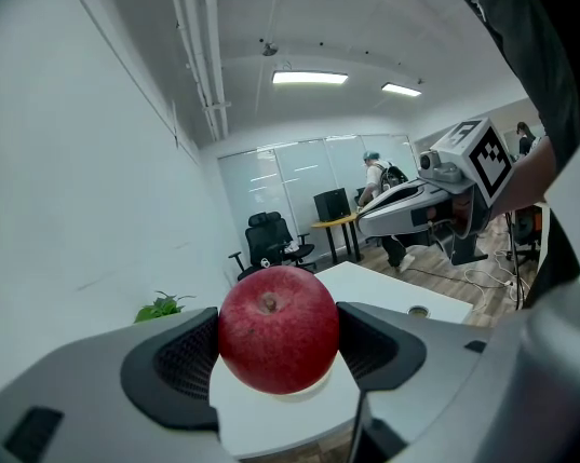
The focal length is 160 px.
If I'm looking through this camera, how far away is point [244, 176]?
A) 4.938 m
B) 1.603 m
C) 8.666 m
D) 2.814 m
D
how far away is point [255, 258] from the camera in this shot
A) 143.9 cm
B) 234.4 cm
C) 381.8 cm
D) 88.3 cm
B
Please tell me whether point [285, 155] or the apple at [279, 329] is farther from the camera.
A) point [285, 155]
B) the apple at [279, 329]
A
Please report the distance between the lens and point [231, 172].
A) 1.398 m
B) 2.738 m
B
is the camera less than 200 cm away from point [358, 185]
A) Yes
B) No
B
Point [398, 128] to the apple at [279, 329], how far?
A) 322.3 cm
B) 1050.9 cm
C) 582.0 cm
C
